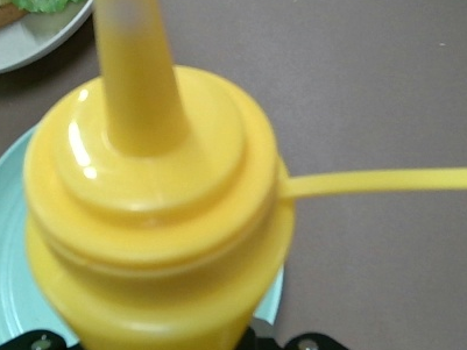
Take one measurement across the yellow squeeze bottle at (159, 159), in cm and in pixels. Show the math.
True size: about 4.7 cm
Edges: (27, 252), (248, 98)
Size in the image = sqrt((248 - 27)^2 + (252 - 98)^2) = 269 px
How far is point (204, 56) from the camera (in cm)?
31.8
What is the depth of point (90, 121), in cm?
7.1
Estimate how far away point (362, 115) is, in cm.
28.5
